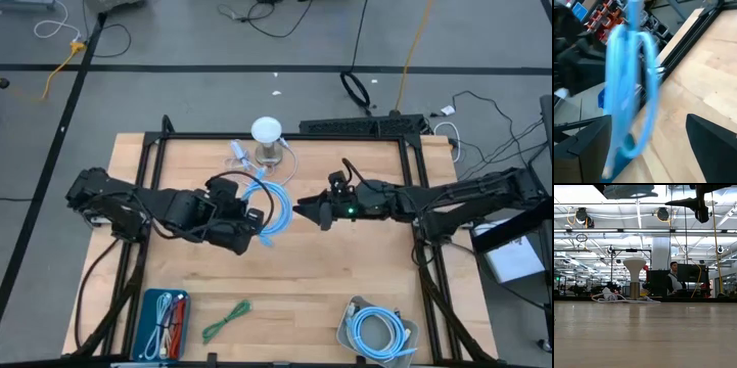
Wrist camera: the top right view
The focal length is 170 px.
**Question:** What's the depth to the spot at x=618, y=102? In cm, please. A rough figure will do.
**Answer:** I'd say 13 centimetres.

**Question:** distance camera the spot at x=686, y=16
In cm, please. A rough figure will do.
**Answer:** I'd say 252 centimetres.

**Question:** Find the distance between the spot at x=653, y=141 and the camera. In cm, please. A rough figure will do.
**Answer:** Approximately 50 centimetres.

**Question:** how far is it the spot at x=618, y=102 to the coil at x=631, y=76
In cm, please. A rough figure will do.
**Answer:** They're about 2 centimetres apart.

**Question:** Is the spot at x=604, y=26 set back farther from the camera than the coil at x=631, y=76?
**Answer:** yes

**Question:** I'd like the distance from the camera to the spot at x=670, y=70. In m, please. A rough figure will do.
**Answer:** Around 0.63 metres.

